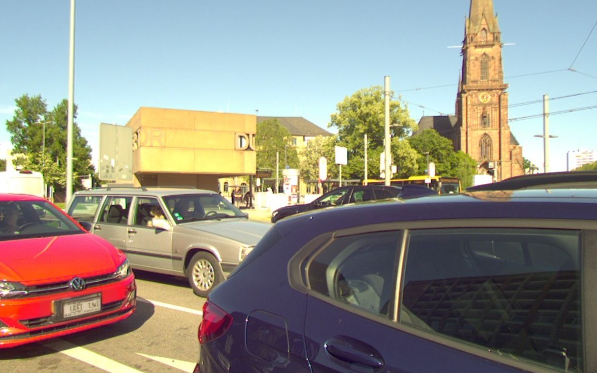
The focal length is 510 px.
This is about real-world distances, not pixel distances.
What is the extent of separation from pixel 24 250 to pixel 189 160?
34415 mm

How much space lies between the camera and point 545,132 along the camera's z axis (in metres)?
30.7

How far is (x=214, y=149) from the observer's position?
129ft

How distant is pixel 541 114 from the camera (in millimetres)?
30917

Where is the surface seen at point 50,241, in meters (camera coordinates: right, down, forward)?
(-2.44, 0.53, 4.90)

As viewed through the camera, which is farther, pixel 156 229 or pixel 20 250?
pixel 156 229

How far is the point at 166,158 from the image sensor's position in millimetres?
37711

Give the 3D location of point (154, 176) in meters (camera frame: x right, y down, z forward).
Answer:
(-11.70, -0.81, 40.82)

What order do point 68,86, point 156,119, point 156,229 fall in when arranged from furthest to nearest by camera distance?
point 156,119 > point 68,86 > point 156,229

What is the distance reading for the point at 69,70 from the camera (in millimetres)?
15925

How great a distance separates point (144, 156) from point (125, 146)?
2274 centimetres

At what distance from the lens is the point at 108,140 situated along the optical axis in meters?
14.5

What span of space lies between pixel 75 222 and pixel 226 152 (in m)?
34.3

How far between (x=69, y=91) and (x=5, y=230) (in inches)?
445

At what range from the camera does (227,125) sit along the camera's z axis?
39.7 meters

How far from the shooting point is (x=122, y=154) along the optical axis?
1497 cm

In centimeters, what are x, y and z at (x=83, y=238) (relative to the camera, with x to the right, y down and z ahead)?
(-228, 53, 531)

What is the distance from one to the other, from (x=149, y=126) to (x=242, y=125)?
731cm

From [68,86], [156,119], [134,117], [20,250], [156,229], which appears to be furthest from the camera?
[134,117]

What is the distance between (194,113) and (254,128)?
16.3ft

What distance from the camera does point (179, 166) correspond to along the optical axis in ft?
125

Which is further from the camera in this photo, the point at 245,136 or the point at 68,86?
the point at 245,136

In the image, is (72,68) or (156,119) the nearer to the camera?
(72,68)
